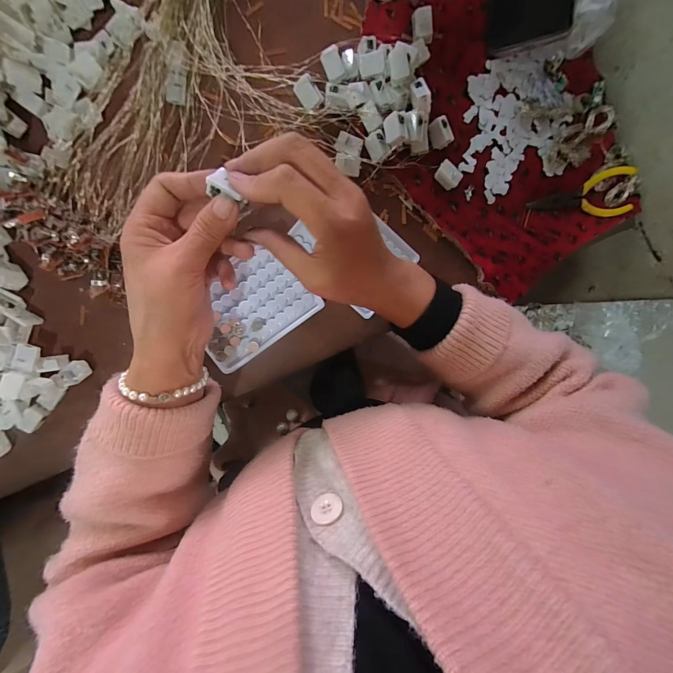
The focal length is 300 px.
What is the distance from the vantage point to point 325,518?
22.7 centimetres

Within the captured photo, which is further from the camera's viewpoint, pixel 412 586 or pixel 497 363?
pixel 497 363

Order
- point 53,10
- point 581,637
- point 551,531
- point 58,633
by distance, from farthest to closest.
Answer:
point 53,10
point 58,633
point 551,531
point 581,637

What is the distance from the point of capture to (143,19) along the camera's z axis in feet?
1.011

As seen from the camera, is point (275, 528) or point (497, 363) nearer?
point (275, 528)

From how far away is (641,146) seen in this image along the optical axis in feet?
1.133

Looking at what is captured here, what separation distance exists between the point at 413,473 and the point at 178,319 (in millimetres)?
205

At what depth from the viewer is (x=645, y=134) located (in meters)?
0.338

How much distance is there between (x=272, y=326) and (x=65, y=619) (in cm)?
26.9

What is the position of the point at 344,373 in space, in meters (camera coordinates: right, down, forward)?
(0.010, 0.047, 0.391)

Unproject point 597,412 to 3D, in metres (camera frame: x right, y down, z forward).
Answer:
(0.204, 0.059, 0.237)

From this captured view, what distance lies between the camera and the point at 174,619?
19.2 centimetres

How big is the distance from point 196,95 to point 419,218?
0.272 m

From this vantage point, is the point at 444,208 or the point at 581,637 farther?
the point at 444,208

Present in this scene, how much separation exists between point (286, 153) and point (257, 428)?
0.374 meters

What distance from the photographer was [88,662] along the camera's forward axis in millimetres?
205

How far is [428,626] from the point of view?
0.479ft

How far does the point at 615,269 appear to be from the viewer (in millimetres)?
431

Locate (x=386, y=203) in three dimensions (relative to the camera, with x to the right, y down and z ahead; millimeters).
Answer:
(58, -153, 349)

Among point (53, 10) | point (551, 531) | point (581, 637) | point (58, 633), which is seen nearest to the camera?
point (581, 637)

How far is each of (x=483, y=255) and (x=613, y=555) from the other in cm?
28.6

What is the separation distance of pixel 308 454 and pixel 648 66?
52.3 centimetres

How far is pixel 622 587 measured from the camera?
142mm
